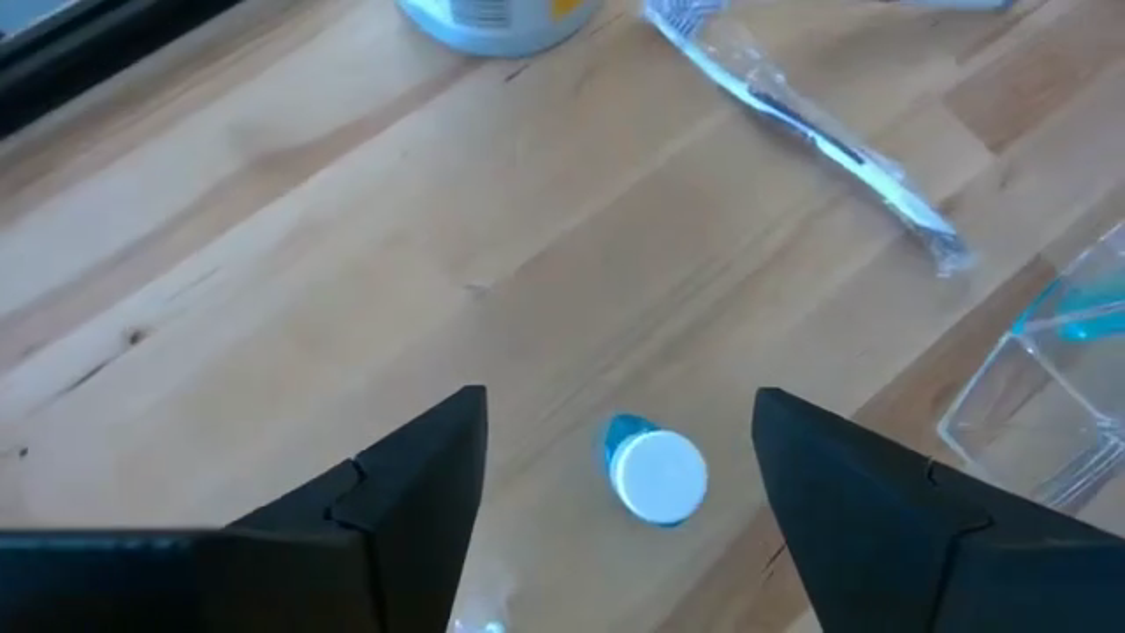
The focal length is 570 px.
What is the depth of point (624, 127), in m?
0.263
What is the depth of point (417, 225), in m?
0.250
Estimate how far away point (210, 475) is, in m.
0.223
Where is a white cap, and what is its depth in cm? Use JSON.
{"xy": [660, 475], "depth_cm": 14.2}
